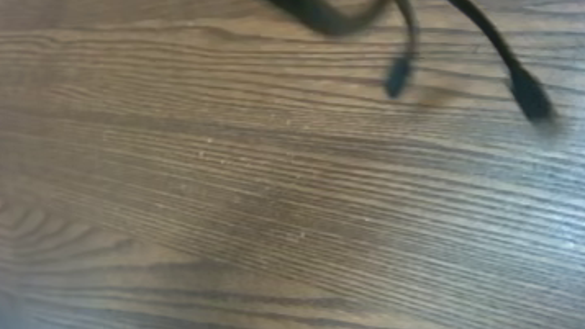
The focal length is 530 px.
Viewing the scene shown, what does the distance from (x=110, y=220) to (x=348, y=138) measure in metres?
0.210

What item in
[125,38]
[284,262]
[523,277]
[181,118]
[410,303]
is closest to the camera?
[523,277]

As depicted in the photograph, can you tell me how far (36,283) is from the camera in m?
0.456

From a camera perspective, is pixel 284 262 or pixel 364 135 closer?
pixel 364 135

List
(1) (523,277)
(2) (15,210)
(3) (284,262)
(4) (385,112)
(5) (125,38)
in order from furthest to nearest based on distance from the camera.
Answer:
1. (2) (15,210)
2. (5) (125,38)
3. (3) (284,262)
4. (4) (385,112)
5. (1) (523,277)

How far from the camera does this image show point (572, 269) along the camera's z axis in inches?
9.19

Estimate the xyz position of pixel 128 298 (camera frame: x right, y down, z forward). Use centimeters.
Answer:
(-12.0, 9.9, 39.1)

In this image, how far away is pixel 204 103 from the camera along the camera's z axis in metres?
0.369

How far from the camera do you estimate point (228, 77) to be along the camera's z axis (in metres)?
0.359

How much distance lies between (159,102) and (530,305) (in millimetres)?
281

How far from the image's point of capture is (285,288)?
31.6 centimetres

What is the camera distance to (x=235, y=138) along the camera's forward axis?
351 mm

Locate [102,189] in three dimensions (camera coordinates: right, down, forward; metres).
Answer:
(-0.148, 0.020, 0.420)

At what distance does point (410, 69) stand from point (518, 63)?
0.183ft

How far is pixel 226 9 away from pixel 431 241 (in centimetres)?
20.9

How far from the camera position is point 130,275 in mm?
392

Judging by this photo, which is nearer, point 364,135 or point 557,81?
point 557,81

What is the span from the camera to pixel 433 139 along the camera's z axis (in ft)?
0.907

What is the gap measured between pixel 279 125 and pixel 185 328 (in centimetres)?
15.1

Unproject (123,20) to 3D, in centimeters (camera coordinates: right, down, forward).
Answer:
(-13.3, -11.4, 42.8)

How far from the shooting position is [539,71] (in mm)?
251

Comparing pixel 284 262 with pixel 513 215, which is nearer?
pixel 513 215

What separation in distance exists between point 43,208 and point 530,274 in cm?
39.1
